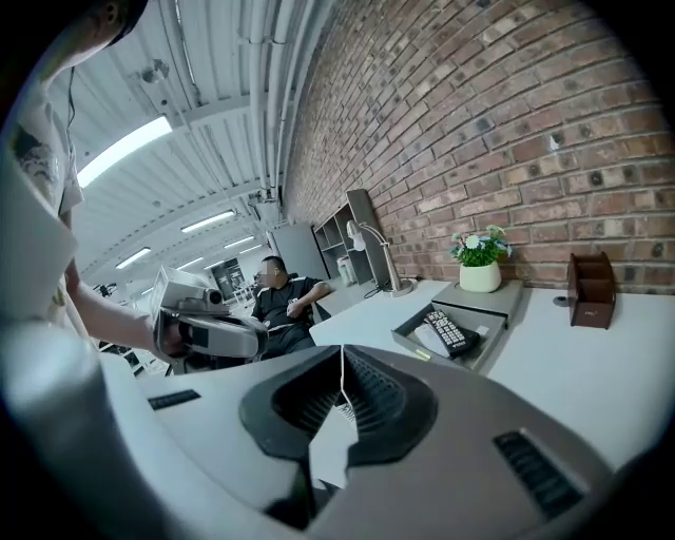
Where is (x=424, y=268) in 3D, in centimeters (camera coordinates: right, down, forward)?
(40.9, -0.7, 74.3)

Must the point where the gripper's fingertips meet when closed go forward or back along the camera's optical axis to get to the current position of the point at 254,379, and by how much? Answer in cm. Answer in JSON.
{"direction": "back", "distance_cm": 5.3}

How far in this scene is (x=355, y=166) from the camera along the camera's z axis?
0.885 metres

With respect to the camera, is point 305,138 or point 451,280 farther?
point 305,138

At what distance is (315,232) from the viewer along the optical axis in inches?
64.54

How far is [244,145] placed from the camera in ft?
5.682

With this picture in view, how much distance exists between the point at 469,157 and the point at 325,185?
3.941ft

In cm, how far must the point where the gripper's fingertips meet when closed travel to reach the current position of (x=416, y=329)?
38.4

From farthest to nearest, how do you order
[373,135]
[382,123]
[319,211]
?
1. [319,211]
2. [373,135]
3. [382,123]

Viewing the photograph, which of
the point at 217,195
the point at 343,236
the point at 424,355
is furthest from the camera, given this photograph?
the point at 217,195

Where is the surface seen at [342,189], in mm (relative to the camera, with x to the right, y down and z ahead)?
(1, -607, 1131)

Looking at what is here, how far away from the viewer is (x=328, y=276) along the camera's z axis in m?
2.069

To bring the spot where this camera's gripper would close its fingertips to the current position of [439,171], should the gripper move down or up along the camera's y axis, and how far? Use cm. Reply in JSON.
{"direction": "up", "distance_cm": 41.8}

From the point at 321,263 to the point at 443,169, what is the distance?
173.7 cm

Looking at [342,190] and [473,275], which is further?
[342,190]

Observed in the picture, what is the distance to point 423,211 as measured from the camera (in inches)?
24.73

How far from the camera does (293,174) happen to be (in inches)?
82.09

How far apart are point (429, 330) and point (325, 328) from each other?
1.377 feet

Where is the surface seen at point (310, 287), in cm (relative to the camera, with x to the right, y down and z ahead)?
(-24.8, 14.0, 124.2)

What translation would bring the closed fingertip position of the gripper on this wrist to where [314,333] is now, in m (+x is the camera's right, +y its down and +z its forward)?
(-0.106, 0.213, 0.527)

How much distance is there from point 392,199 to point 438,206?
0.257 m

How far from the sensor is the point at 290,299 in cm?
122.9

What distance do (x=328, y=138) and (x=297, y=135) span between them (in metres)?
0.778

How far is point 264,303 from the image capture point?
49.54 inches

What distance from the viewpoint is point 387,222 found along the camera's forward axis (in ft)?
2.818

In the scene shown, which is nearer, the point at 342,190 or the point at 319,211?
the point at 342,190

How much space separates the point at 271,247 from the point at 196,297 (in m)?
1.923
